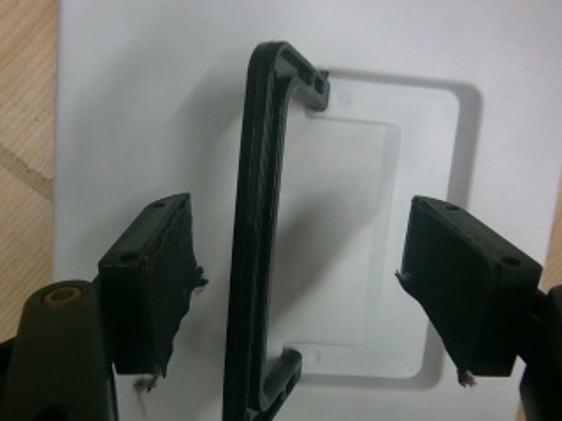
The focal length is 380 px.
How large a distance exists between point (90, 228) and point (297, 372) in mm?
95

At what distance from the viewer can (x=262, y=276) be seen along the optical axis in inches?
3.18

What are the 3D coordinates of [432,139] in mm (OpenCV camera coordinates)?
(59, -28, 151)

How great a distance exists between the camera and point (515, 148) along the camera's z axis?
153 millimetres

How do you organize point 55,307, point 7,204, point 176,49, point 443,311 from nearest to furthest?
point 55,307, point 443,311, point 176,49, point 7,204

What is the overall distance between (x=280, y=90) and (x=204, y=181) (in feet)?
0.218

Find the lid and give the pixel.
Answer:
(313, 51)

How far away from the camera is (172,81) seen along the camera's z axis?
131 millimetres

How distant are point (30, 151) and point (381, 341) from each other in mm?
162

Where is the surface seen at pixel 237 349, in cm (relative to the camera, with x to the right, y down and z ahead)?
(-1.0, 3.1, 8.5)

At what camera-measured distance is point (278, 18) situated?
13.3cm

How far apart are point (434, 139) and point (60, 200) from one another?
0.143 metres

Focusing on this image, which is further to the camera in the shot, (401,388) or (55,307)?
(401,388)

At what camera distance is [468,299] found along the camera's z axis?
78 millimetres

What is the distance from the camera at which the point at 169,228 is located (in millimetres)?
85

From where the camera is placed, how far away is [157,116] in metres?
0.132

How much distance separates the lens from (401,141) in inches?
5.90

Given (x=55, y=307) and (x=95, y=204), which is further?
(x=95, y=204)
